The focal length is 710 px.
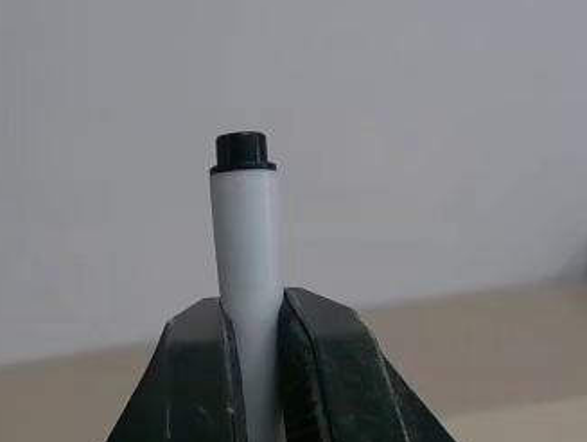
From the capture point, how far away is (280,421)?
0.09 m

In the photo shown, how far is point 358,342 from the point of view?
0.08 metres

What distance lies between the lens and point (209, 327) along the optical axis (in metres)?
0.09

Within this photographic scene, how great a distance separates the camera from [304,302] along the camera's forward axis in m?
0.09

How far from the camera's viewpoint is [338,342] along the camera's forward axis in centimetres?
8.0

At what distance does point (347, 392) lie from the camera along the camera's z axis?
71 millimetres
